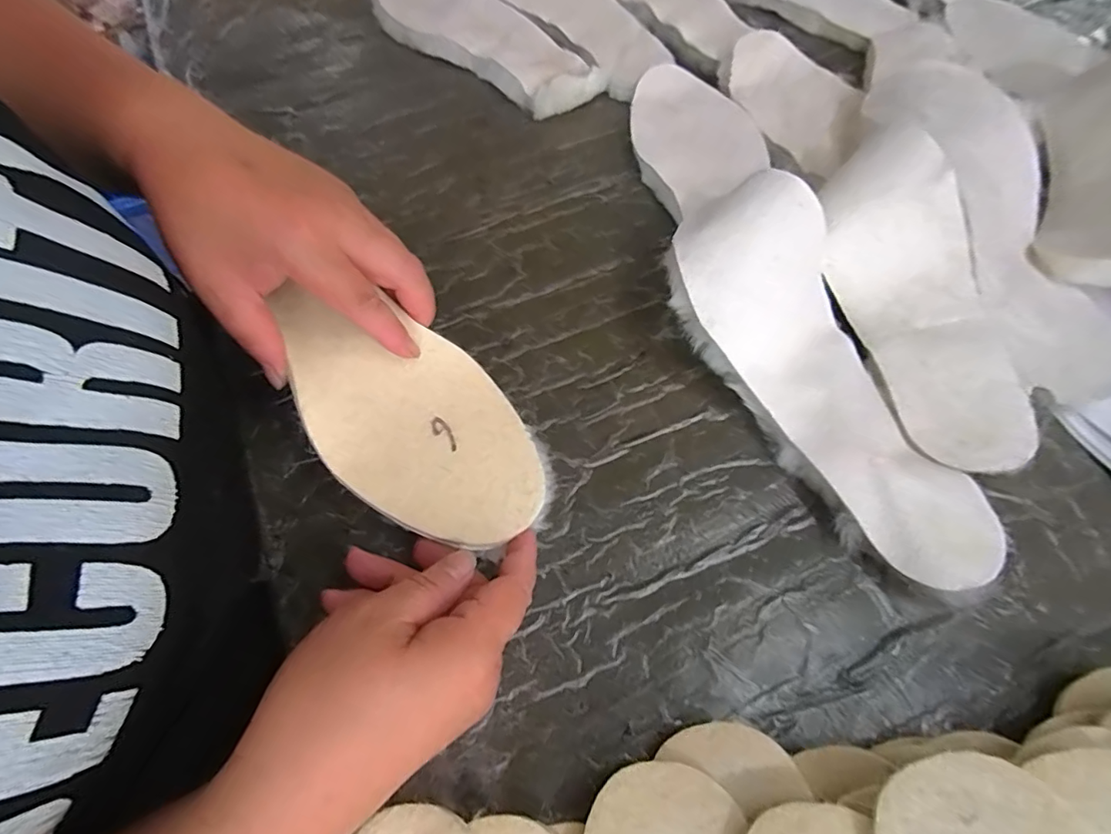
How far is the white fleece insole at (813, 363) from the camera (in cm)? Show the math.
Edges: (728, 195), (954, 592)
Real size ≈ 24.9 cm
Size in pixels = √((954 - 728)² + (592 - 195)²) = 457 px
Focal length ≈ 530 px
Distance from the camera = focal length × real size / size in pixels = 530 × 24.9 / 457 = 28.9 cm
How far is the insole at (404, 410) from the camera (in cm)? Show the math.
Edges: (276, 290), (519, 534)
Real size ≈ 18.6 cm
Size in pixels = √((519 - 276)² + (534 - 290)²) = 344 px
Distance from the camera = focal length × real size / size in pixels = 530 × 18.6 / 344 = 28.7 cm
